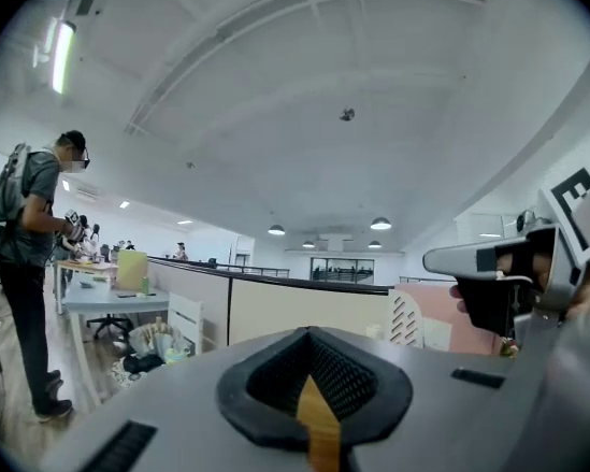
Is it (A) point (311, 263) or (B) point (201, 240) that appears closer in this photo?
(B) point (201, 240)

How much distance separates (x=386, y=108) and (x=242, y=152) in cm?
296.4

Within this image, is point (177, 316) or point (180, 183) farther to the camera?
point (180, 183)

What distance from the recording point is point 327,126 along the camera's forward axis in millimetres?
2556

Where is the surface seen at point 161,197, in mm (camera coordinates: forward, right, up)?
(3264, -3170, 946)

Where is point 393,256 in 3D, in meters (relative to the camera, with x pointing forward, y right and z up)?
(6.819, 4.638, -0.934)

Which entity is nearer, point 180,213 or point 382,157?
point 382,157

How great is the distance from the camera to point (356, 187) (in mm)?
4329

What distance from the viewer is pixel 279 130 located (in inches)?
108.79

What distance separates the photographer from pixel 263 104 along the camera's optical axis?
7.317ft

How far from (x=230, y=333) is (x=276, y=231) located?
13.984ft

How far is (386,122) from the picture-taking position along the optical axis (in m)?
2.206

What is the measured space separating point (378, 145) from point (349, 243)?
4975 mm

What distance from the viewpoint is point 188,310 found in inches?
31.24

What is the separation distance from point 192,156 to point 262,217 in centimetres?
330.5

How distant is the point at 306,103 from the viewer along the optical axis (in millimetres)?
2161

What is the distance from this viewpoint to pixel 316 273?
772.2 cm

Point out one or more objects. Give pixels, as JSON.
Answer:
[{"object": "holder", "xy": [407, 317]}]
